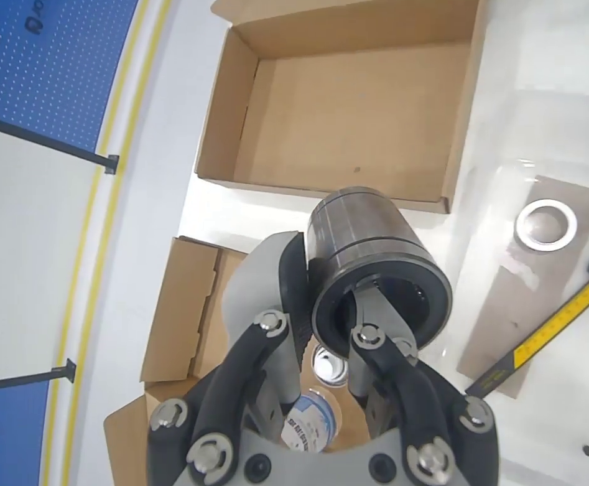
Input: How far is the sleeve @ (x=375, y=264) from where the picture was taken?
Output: 104 mm
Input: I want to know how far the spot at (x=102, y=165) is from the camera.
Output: 2095 mm
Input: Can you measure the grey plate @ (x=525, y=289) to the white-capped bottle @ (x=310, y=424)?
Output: 248 mm
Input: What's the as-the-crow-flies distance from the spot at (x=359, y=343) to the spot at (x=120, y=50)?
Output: 2695 mm
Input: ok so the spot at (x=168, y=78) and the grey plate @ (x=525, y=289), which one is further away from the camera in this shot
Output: The spot at (x=168, y=78)
